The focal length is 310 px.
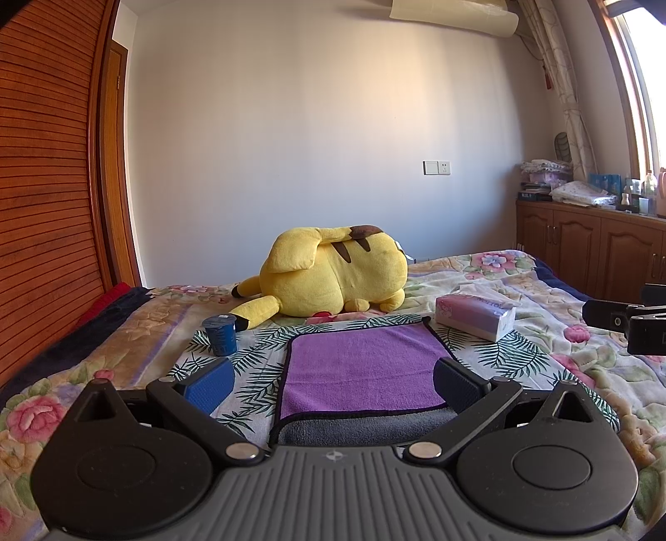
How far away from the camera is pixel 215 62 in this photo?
136.4cm

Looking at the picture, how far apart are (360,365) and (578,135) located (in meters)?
1.82

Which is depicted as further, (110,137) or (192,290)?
(110,137)

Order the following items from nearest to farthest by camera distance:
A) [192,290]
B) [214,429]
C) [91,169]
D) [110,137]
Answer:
[214,429]
[91,169]
[192,290]
[110,137]

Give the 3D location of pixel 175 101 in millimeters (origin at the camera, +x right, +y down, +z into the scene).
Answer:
(-952, -1110, 1414)

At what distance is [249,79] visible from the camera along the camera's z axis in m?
1.42

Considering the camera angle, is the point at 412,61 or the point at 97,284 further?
the point at 412,61

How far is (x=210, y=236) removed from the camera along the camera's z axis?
1680 mm

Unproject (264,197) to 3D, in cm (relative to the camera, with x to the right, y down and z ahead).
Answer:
(-39.9, -50.7, 164.0)

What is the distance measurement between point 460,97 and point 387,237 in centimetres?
140.8

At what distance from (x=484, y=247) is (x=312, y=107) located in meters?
1.33

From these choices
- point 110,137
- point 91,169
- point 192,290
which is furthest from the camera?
point 110,137

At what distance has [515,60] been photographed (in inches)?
55.72

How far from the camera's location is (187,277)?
1.75m

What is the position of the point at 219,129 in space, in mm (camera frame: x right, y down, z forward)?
(-656, -898, 1501)

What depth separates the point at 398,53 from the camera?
142.3 cm

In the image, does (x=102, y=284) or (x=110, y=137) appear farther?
(x=110, y=137)

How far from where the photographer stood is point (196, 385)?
0.343 ft

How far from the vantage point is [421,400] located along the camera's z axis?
1.256 feet

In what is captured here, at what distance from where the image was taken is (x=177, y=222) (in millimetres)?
1639

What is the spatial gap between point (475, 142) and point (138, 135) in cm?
206.4

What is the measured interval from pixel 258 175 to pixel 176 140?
22.38 inches

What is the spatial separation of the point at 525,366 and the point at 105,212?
1101 mm
